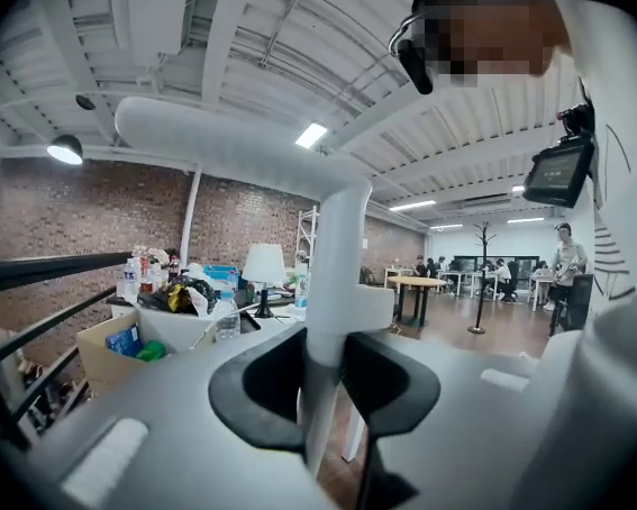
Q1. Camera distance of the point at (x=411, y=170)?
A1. 2.838 m

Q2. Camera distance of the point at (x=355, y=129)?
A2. 1.901 m

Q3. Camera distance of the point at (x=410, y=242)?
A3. 5.265 m

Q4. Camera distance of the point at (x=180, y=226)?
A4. 2.328 m

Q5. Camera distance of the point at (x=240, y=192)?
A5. 2.890 m

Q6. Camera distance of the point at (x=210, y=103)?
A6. 1.366 m

